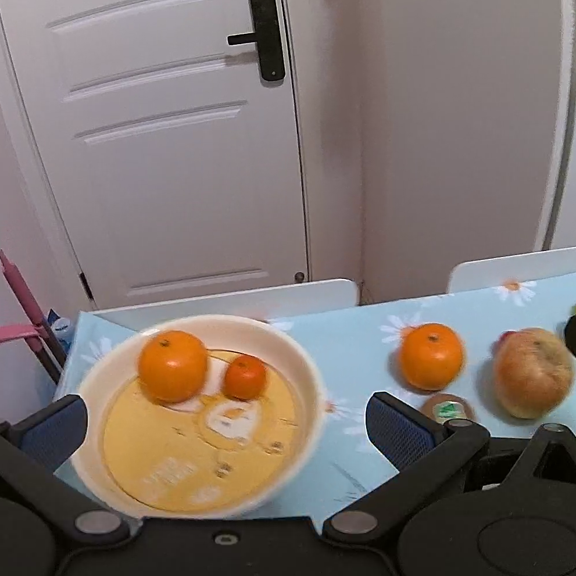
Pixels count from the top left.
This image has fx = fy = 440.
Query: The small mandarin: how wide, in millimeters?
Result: ~36 mm
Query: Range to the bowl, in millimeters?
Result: ~334 mm
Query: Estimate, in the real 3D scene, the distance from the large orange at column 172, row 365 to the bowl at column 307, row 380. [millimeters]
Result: ~107 mm
